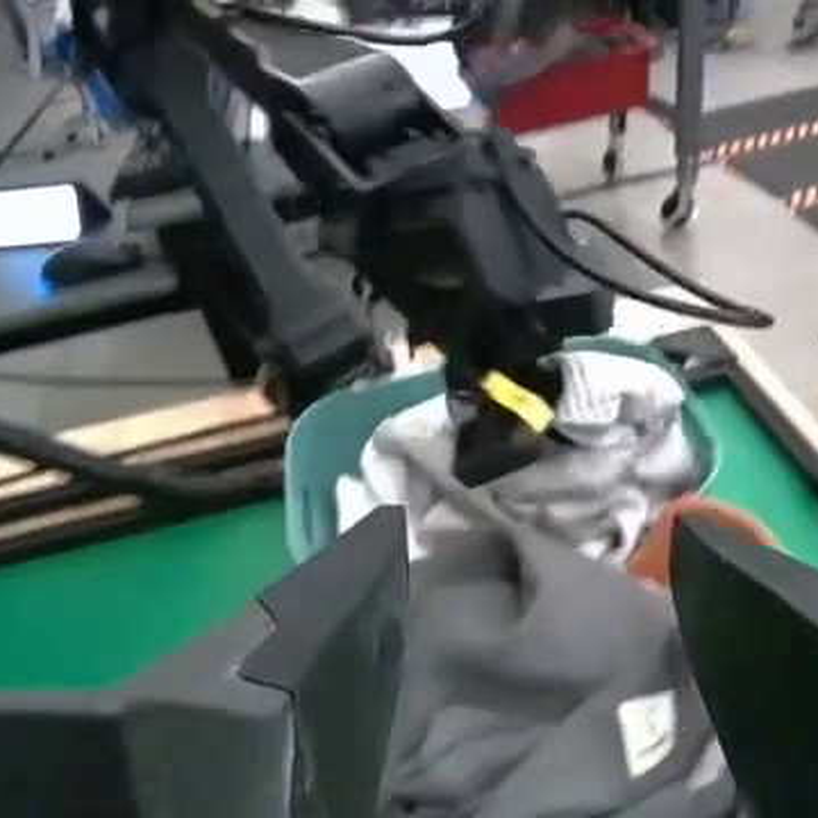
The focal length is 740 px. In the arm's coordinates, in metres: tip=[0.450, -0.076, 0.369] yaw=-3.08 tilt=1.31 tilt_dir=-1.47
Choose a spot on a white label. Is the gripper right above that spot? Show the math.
White label: at (648, 714)
Where the gripper would land: below the image
Offset right in the image ≈ 0.037 m
Offset up in the image ≈ 0.104 m
Image right, in the arm's axes = (cos(yaw), sin(yaw)) = (cos(-3.08), sin(-3.08)) = (-0.998, -0.062)
Image up, in the arm's axes = (-sin(yaw), cos(yaw)) = (0.062, -0.998)
Move = offset right * image right + offset up * image up = 0.037 * (-0.998, -0.062) + 0.104 * (0.062, -0.998) = (-0.030, -0.106) m
New position = tip + move = (0.450, -0.076) + (-0.030, -0.106) = (0.420, -0.182) m
Length of the move = sqrt((-0.030)^2 + (-0.106)^2) = 0.110 m
Lined up (within 0.02 m)? 0.110 >= 0.02, so no
